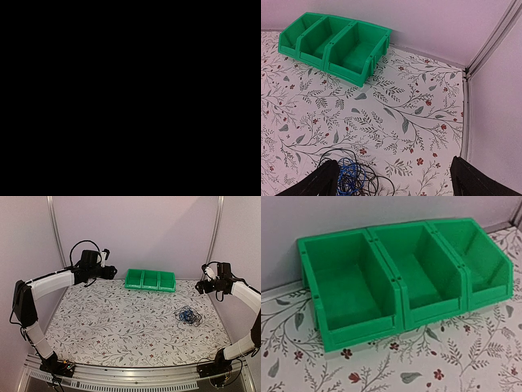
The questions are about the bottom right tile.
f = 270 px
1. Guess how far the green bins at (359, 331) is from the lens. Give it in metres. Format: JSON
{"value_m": 0.37}
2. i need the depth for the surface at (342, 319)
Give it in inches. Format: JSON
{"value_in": 17}
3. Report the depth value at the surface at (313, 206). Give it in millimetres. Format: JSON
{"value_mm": 383}
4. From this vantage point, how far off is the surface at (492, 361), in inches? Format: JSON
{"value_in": 17}
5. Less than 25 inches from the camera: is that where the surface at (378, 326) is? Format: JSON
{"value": true}
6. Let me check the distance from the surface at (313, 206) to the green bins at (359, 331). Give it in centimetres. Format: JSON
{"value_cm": 20}
